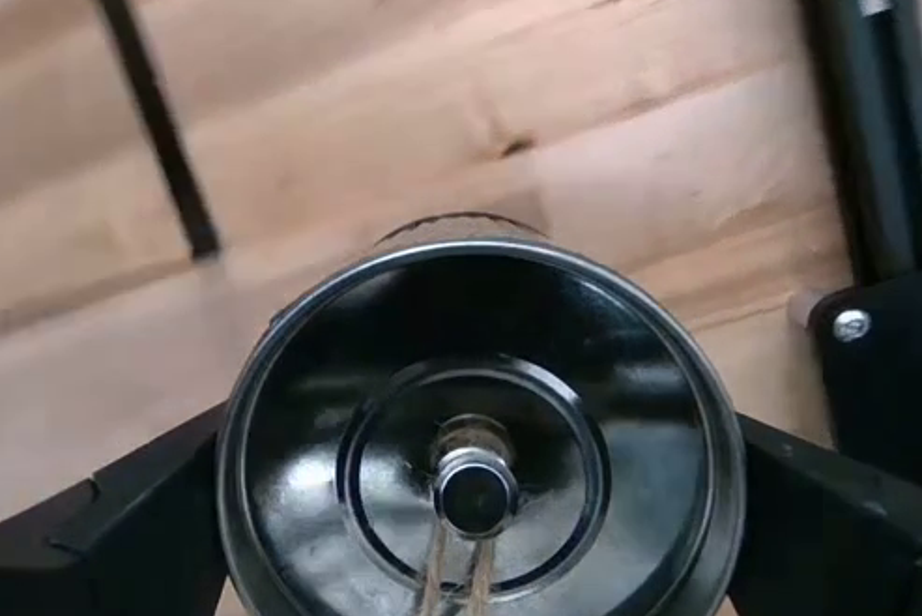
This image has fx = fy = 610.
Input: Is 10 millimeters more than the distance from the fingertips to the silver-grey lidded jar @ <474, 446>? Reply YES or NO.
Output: NO
